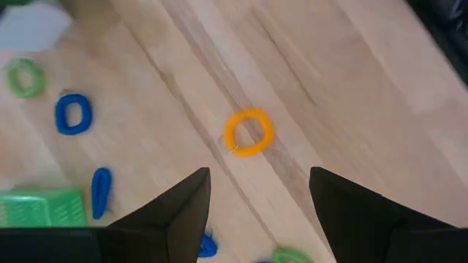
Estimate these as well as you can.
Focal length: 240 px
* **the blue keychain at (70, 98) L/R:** left
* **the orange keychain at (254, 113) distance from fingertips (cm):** 14.5
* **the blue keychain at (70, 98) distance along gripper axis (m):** 0.191
